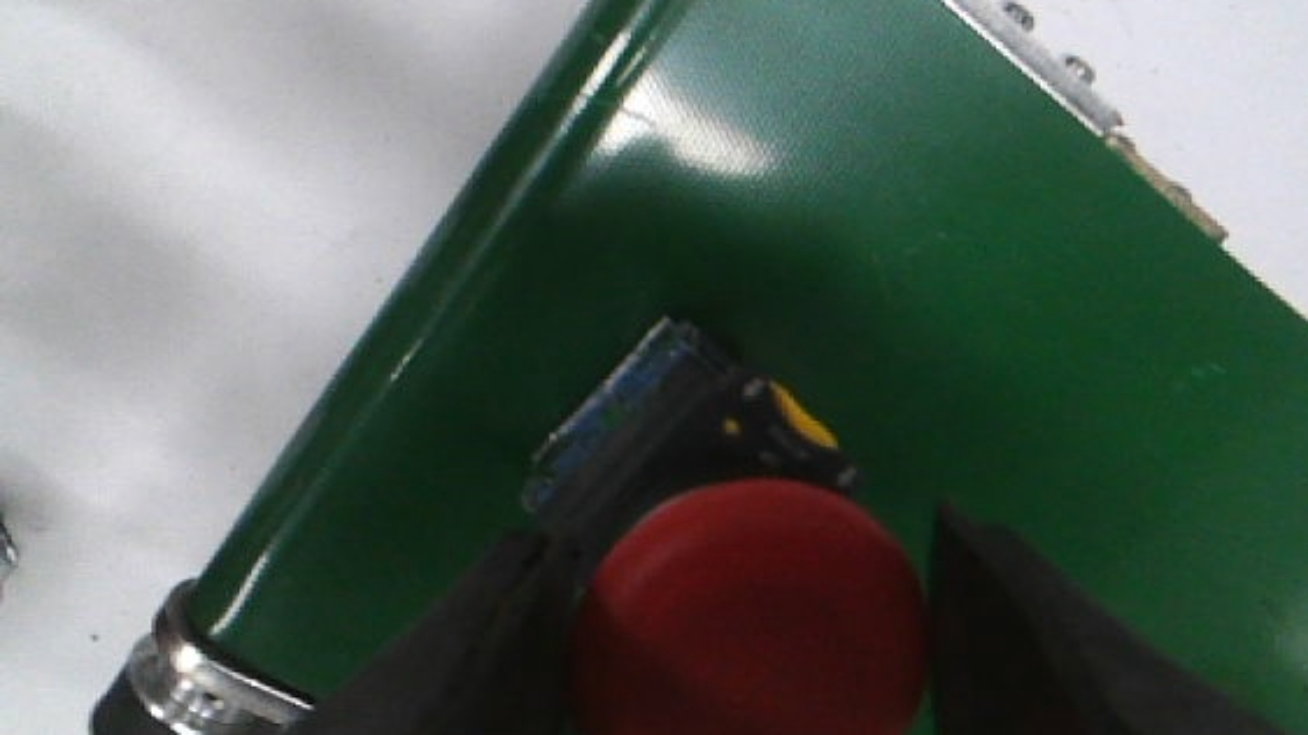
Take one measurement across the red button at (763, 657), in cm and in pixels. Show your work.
Real size ≈ 3.7 cm
Endpoints: (573, 657), (925, 657)
Size in pixels = 925 - 573 = 352 px
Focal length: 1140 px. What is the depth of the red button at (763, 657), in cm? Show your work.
Depth = focal length · real size / size in pixels = 1140 · 3.7 / 352 = 12.0 cm
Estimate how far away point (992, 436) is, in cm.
20.1
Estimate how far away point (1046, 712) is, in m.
0.093
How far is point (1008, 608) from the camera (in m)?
0.104
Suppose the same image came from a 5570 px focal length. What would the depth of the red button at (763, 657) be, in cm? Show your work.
Depth = focal length · real size / size in pixels = 5570 · 3.7 / 352 = 58.5 cm
